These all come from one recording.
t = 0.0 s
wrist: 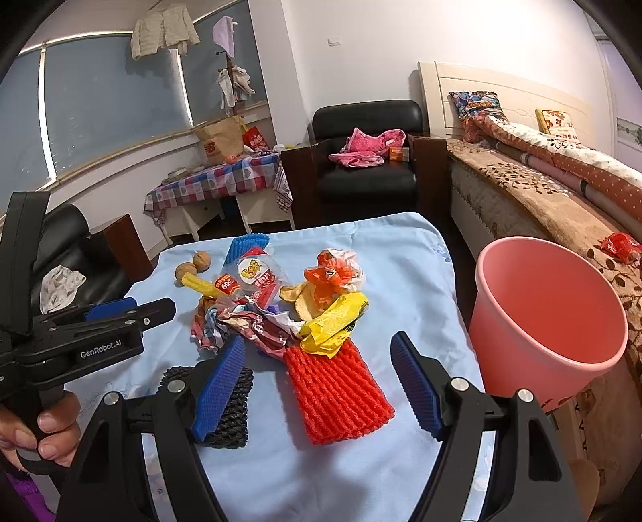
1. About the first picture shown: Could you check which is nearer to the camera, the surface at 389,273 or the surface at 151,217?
The surface at 389,273 is closest.
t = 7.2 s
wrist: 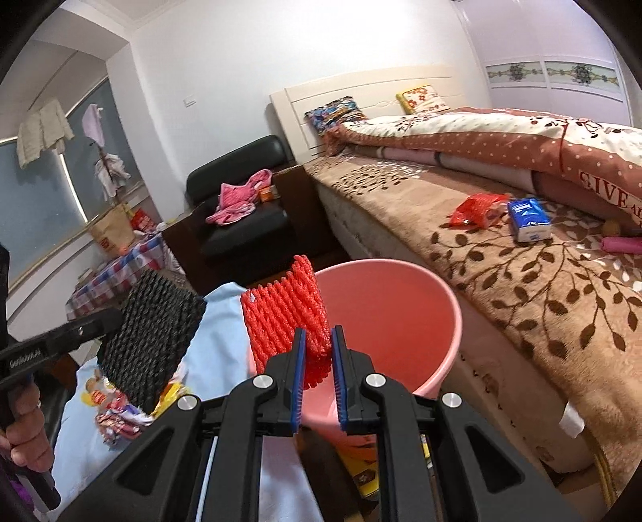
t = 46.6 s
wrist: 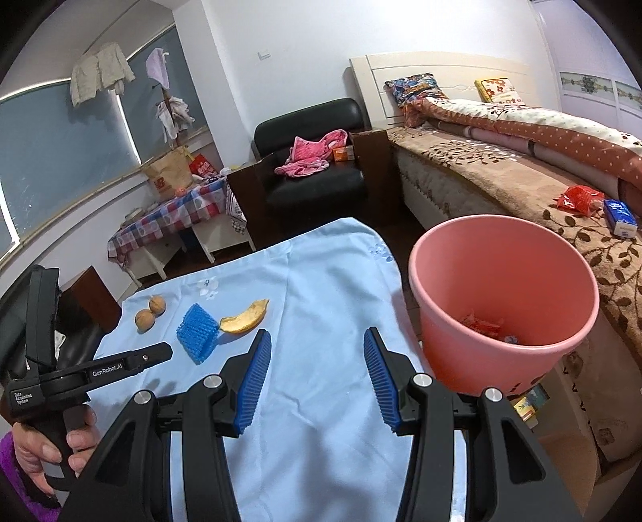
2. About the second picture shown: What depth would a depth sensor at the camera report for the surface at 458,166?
Depth: 0.52 meters.
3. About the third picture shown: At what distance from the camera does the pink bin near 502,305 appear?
The pink bin near 502,305 sits about 0.30 meters away.
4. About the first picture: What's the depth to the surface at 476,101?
Around 1.12 meters.
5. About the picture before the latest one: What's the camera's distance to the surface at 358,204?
About 0.65 meters from the camera.
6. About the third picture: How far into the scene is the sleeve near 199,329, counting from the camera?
It's about 0.28 meters away.
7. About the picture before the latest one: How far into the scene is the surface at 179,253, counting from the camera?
Around 1.27 meters.
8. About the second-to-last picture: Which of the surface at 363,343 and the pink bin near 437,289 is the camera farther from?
Probably the surface at 363,343.
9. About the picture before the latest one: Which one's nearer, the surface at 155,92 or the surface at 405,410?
Should be the surface at 405,410.
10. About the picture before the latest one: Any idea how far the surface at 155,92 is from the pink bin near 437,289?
Looks like 2.35 meters.
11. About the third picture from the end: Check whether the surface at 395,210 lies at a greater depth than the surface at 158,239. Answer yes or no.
no
